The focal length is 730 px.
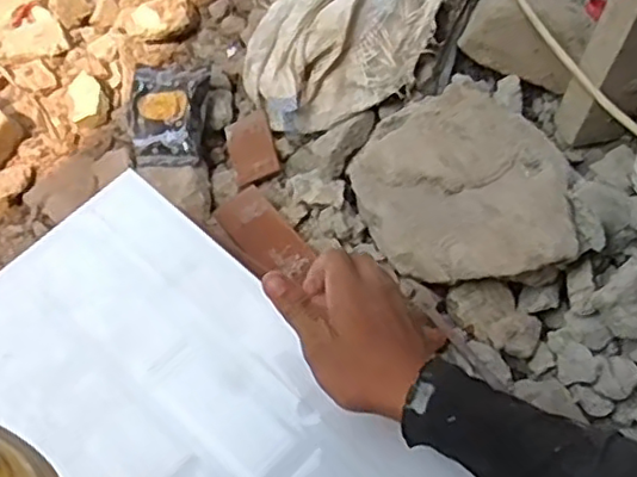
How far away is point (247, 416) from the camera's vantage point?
55.9 centimetres

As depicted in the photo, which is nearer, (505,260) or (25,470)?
(25,470)

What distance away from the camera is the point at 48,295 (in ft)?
1.983

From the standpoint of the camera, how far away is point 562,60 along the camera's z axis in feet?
2.129

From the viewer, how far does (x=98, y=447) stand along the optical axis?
21.36 inches

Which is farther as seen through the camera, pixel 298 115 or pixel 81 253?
pixel 298 115

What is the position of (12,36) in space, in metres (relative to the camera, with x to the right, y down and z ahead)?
(-0.398, -0.263, 0.983)

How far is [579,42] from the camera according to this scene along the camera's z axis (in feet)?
2.195

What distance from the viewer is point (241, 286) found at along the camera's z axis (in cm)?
60.9

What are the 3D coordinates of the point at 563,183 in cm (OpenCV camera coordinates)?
(21.9, -4.9, 64.0)

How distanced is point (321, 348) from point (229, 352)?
11.8 centimetres

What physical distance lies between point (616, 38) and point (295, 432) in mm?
409

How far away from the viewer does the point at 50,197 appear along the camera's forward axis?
795 mm

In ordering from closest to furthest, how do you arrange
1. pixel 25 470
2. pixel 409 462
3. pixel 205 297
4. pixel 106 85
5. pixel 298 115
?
pixel 25 470, pixel 409 462, pixel 205 297, pixel 298 115, pixel 106 85

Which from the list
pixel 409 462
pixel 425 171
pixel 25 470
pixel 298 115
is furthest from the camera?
pixel 298 115

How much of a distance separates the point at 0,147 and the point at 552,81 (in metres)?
0.605

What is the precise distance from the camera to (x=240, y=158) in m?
0.755

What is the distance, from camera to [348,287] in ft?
1.716

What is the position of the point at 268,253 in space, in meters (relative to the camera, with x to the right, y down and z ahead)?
(-0.047, 0.015, 0.707)

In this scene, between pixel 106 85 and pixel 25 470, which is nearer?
pixel 25 470

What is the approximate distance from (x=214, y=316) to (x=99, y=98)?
0.374 m

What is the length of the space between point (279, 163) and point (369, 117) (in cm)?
10.4

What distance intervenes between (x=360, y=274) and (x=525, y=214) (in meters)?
0.172
